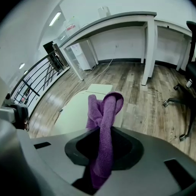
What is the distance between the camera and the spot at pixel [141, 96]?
approximately 52.8 cm
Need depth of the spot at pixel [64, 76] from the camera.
approximately 192.8 cm
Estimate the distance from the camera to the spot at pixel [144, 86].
approximately 58.6 cm
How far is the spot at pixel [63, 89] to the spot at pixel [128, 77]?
approximately 136.3 cm
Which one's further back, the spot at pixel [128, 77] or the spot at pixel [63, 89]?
the spot at pixel [63, 89]
